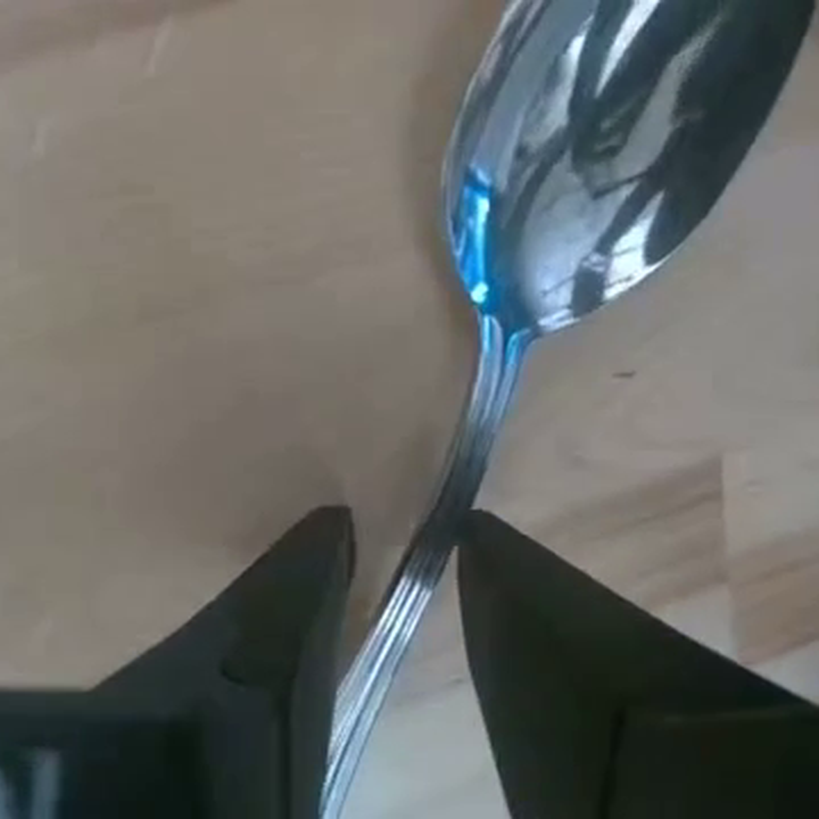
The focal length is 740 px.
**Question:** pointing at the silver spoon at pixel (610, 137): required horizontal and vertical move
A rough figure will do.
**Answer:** Right: 2 centimetres / up: 6 centimetres

